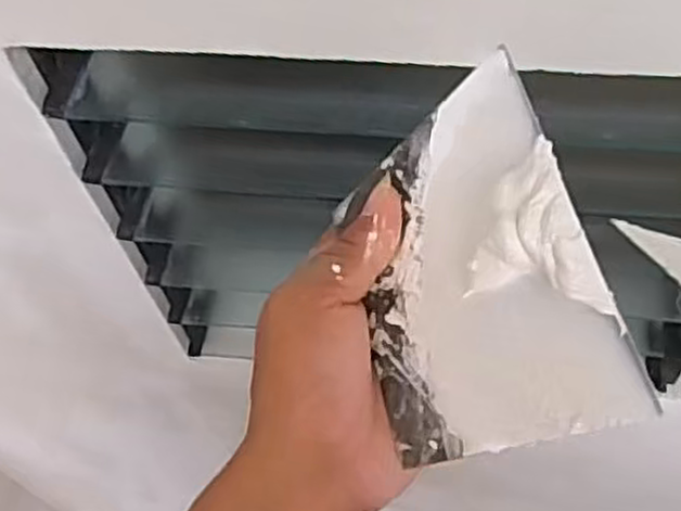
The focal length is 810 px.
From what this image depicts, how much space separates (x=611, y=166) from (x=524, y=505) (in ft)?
4.98

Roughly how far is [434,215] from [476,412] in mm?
78

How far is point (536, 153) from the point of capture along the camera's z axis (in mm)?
284

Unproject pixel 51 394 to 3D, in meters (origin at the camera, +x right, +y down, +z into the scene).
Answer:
(-0.441, 0.213, 1.278)

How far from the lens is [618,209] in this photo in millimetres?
846

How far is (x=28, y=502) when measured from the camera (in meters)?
1.92

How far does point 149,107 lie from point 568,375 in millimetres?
645

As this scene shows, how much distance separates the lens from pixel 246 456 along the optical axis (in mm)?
299

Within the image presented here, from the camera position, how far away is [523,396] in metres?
0.27

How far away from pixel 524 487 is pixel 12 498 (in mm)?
1234

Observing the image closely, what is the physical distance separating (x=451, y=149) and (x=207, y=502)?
163mm

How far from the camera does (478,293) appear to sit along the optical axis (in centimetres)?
28.9

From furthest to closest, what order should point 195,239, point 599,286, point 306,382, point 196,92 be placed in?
point 195,239 → point 196,92 → point 306,382 → point 599,286

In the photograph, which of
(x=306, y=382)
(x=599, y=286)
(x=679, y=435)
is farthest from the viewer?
(x=679, y=435)

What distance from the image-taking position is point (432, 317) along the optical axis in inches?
11.98

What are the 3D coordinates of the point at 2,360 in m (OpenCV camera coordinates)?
(-0.490, 0.153, 1.219)

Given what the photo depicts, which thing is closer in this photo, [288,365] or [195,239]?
[288,365]

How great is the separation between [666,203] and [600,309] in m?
0.62

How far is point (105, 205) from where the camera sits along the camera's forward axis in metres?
0.81

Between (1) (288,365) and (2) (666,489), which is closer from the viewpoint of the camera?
(1) (288,365)

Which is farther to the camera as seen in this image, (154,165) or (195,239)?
(195,239)

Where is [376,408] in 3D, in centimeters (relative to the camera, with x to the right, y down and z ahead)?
(1.4, 5.7, 30.3)

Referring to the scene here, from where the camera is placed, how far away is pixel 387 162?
1.105 ft
